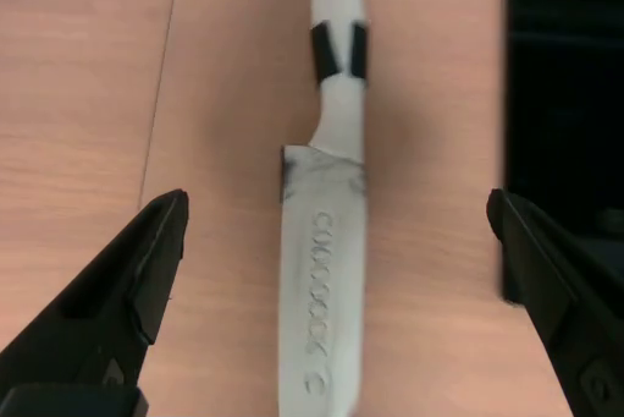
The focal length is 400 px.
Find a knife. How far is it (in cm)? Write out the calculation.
Pixel: (325, 187)
Edge pixels: (282, 204), (365, 206)
Size in the image = sqrt((365 - 282)^2 + (206 - 204)^2) = 83 px
Physical size ≈ 4.4 cm
Distance = focal length * physical size / size in the image = 400 * 4.4 / 83 = 21.2 cm
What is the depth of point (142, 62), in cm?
25.0
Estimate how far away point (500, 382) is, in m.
0.218
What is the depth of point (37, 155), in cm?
23.7
